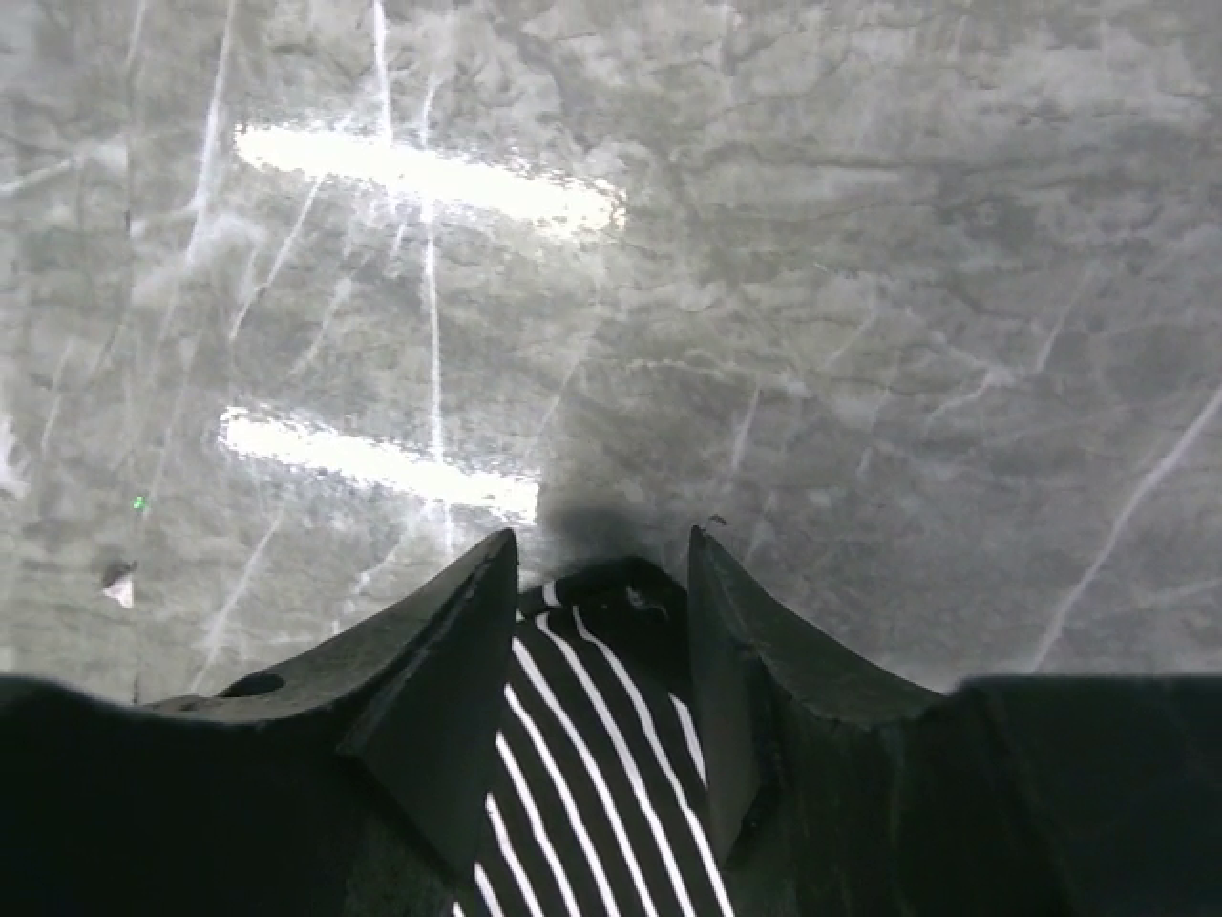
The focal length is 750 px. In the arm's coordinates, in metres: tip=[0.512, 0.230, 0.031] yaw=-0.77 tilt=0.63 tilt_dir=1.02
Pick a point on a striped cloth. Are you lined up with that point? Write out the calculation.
Striped cloth: at (596, 831)
Going straight down, the gripper lands at: (611, 525)
Error right in the image ≈ -0.003 m
Error up in the image ≈ -0.080 m
Image right, in the arm's axes = (cos(yaw), sin(yaw)) = (cos(-0.77), sin(-0.77)) = (0.718, -0.696)
Image up, in the arm's axes = (-sin(yaw), cos(yaw)) = (0.696, 0.718)
Move = error right * image right + error up * image up = -0.003 * (0.718, -0.696) + (-0.080) * (0.696, 0.718) = (-0.058, -0.055) m
Goal = tip + move = (0.512, 0.230) + (-0.058, -0.055) = (0.454, 0.175) m
Distance to move = sqrt((-0.058)^2 + (-0.055)^2) = 0.080 m
Lined up (within 0.02 m)? 0.080 >= 0.02, so no
